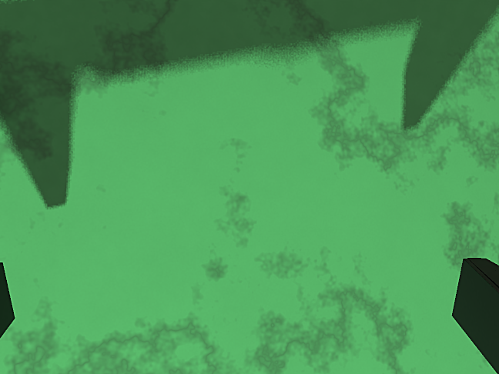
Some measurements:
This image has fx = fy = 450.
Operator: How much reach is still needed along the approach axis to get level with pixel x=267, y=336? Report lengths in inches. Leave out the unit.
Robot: 1.4
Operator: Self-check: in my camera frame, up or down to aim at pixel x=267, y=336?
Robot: down
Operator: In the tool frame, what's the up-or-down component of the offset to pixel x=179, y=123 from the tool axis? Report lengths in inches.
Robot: 1.1 up
